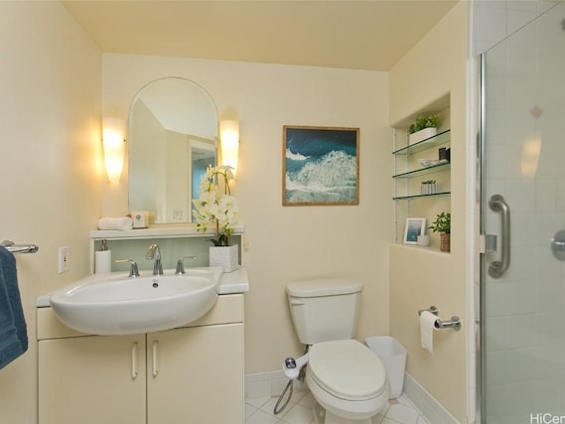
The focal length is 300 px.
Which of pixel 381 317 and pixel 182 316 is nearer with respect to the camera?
pixel 182 316

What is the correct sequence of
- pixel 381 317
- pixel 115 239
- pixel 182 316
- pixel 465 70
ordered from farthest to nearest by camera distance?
pixel 381 317 → pixel 115 239 → pixel 465 70 → pixel 182 316

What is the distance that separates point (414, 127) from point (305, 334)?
4.62 feet

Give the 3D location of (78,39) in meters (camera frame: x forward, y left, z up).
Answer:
(1.52, 1.01, 0.86)

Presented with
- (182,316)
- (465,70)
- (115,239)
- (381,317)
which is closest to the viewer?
(182,316)

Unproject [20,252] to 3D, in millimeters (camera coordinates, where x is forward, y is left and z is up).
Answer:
(1047, 890, -138)

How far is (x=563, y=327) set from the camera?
115cm

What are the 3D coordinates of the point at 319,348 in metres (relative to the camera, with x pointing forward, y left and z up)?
(1.58, -0.20, -0.73)

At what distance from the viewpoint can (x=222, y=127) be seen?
1.79 meters

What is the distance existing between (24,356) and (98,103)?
130 centimetres

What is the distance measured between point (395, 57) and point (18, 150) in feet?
6.37

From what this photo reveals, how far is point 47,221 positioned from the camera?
4.18 feet

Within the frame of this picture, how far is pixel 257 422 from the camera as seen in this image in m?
1.63

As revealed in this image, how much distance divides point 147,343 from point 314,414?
3.37 feet

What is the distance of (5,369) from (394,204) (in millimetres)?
2059

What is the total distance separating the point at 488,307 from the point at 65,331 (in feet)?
5.84

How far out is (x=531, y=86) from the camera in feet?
4.03

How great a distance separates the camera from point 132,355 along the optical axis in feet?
4.02

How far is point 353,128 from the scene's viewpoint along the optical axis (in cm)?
197

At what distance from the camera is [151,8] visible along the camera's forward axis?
4.60ft

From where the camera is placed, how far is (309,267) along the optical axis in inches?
76.1

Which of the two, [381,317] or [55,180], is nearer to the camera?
[55,180]

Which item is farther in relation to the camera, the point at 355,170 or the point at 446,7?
the point at 355,170
